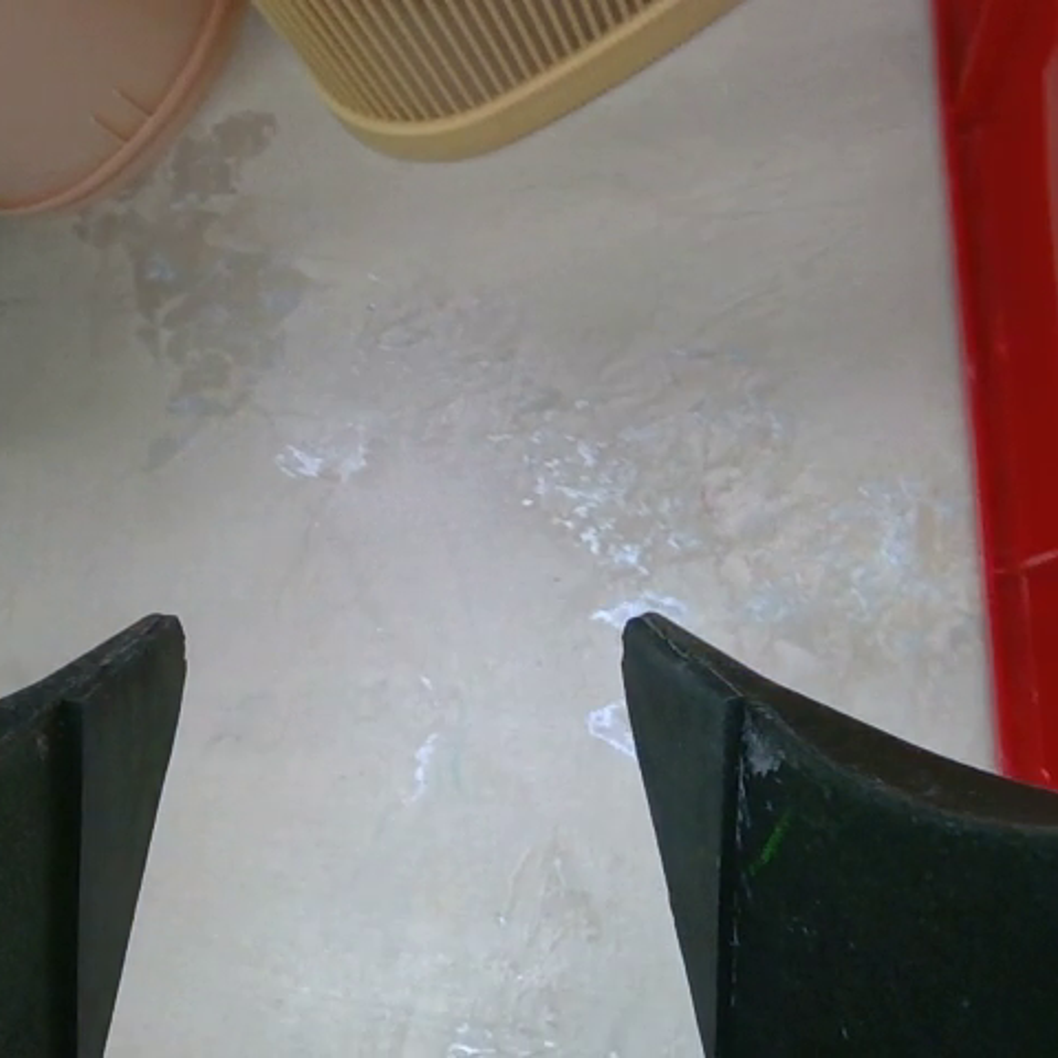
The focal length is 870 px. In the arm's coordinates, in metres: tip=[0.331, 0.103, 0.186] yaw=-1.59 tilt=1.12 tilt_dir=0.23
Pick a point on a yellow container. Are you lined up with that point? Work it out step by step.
Yellow container: at (430, 78)
Spot straight below the gripper: (629, 659)
Error right in the picture ≈ -0.052 m
Error up in the picture ≈ 0.210 m
Picture right, in the arm's axes = (cos(yaw), sin(yaw)) = (cos(-1.59), sin(-1.59)) = (-0.019, -1.000)
Picture up, in the arm's axes = (-sin(yaw), cos(yaw)) = (1.000, -0.019)
Move = error right · picture right + error up · picture up = -0.052 · (-0.019, -1.000) + 0.210 · (1.000, -0.019) = (0.211, 0.048) m
Goal = tip + move = (0.331, 0.103) + (0.211, 0.048) = (0.542, 0.151) m
Length of the move = √(0.211² + 0.048²) = 0.216 m
Lined up (within 0.02 m)? 0.216 ≥ 0.02, so no
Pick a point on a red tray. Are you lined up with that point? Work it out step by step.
Red tray: at (1019, 60)
Spot straight below the gripper: (629, 659)
Error right in the picture ≈ 0.121 m
Error up in the picture ≈ 0.151 m
Picture right, in the arm's axes = (cos(yaw), sin(yaw)) = (cos(-1.59), sin(-1.59)) = (-0.019, -1.000)
Picture up, in the arm's axes = (-sin(yaw), cos(yaw)) = (1.000, -0.019)
Move = error right · picture right + error up · picture up = 0.121 · (-0.019, -1.000) + 0.151 · (1.000, -0.019) = (0.149, -0.124) m
Goal = tip + move = (0.331, 0.103) + (0.149, -0.124) = (0.480, -0.021) m
Length of the move = √(0.149² + (-0.124)²) = 0.194 m
Lined up (within 0.02 m)? 0.194 ≥ 0.02, so no
